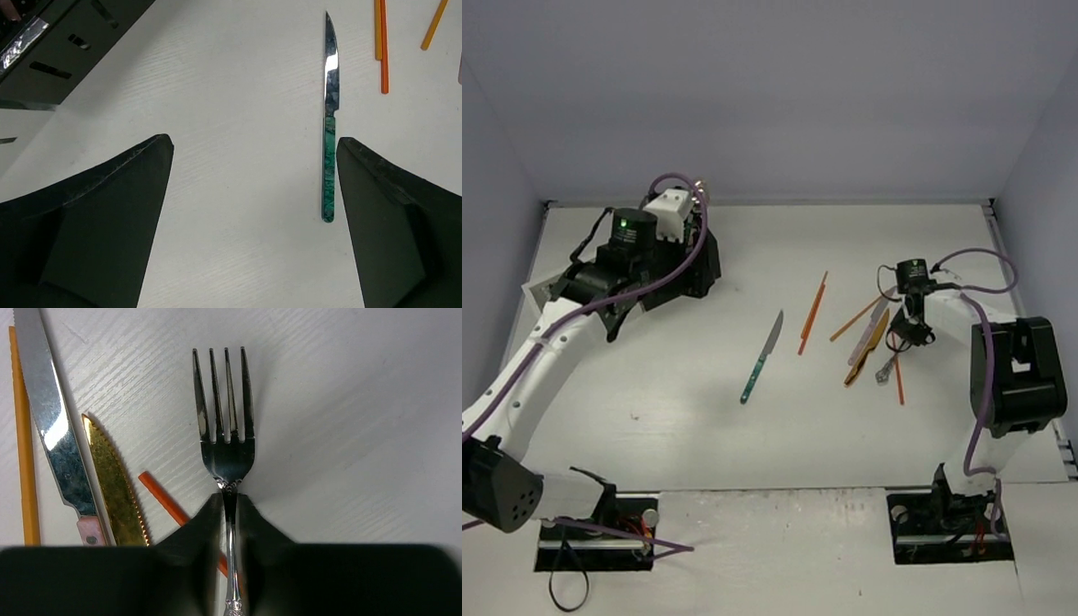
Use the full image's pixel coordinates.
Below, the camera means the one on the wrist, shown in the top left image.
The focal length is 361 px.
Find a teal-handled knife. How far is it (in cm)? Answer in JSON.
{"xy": [327, 124], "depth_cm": 39.4}
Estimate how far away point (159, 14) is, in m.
0.37
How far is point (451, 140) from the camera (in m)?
0.43
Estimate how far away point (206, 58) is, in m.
0.38
